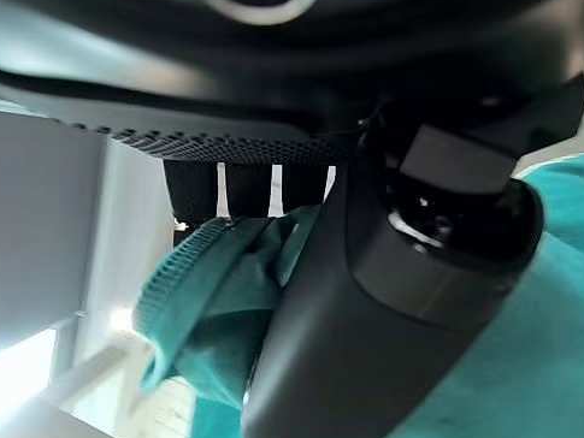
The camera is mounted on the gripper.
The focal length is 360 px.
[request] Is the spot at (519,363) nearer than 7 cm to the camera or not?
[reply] no
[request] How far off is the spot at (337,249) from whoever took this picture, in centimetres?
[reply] Roughly 6.7 cm.
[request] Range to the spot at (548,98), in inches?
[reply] Roughly 2.3 in from the viewpoint.
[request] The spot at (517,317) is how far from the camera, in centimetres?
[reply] Depth: 11.3 cm.
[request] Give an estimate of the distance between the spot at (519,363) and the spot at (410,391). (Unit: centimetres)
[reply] Roughly 6.1 cm in a straight line.
